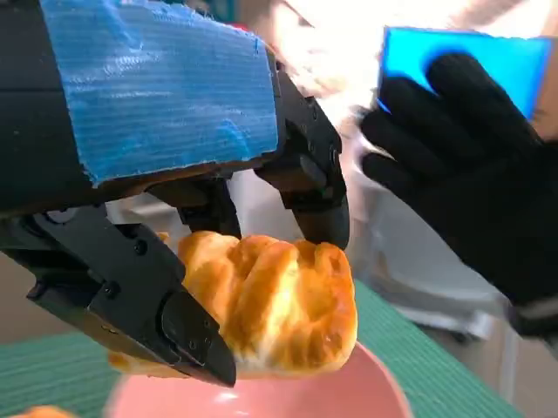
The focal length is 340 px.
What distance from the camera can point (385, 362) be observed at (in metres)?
0.407

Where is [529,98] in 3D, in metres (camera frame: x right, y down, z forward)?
(0.867, -0.387, 1.165)

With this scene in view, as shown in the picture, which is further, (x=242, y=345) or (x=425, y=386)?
(x=425, y=386)

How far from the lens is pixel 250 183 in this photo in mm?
1457

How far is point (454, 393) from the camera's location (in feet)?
1.213

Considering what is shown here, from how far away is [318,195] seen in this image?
13.2 centimetres

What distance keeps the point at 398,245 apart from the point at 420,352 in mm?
649

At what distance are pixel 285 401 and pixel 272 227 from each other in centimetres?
142.3

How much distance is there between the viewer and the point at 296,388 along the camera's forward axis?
1.032 ft

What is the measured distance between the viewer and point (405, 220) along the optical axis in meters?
0.991

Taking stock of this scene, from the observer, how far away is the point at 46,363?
35.9cm

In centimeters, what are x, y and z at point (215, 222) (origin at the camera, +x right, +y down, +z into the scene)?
(-2.8, 0.5, 15.4)

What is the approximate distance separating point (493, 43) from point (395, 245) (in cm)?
73.5

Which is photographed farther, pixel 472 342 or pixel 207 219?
pixel 472 342

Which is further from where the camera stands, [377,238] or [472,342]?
[472,342]

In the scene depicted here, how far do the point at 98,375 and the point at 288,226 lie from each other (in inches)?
61.62

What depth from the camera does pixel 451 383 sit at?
1.257ft

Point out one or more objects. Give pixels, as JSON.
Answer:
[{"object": "golden bread", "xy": [275, 300]}]
